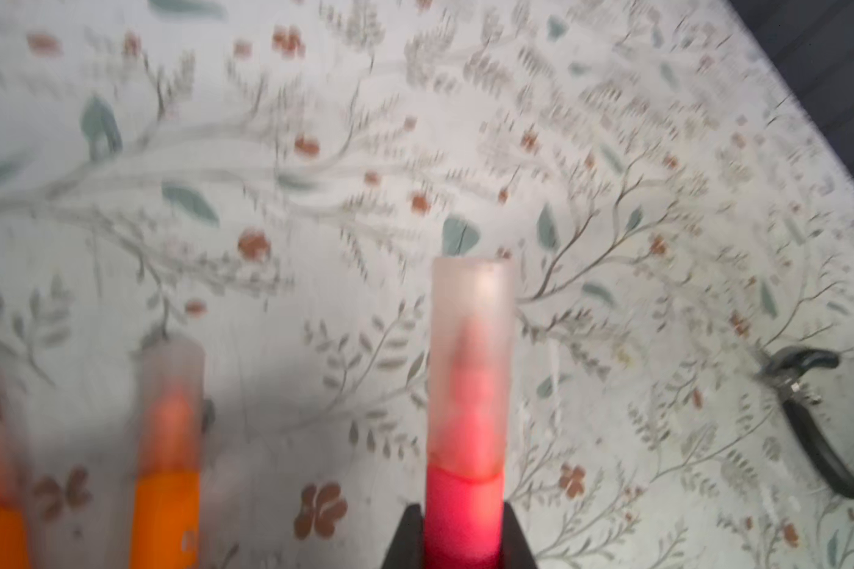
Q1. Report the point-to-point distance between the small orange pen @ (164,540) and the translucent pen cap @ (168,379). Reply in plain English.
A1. The Euclidean distance from the small orange pen @ (164,540) to the translucent pen cap @ (168,379) measures 4.4cm.

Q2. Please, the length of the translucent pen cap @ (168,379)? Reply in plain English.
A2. The overall length of the translucent pen cap @ (168,379) works out to 4.1cm.

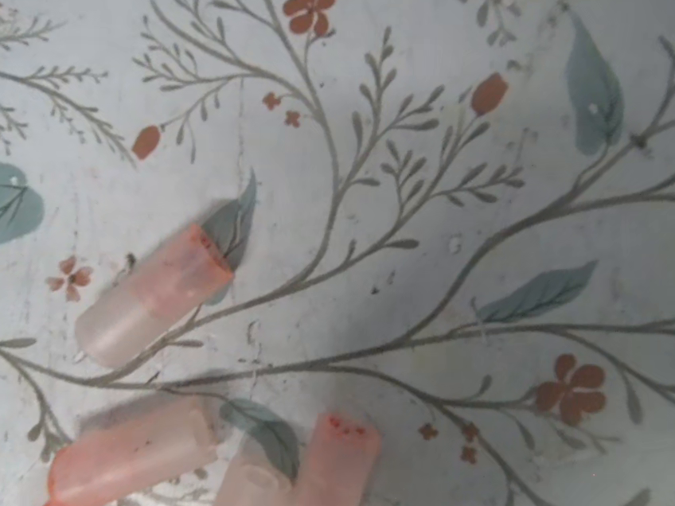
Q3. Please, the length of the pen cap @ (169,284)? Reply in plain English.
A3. The overall length of the pen cap @ (169,284) works out to 3.7cm.

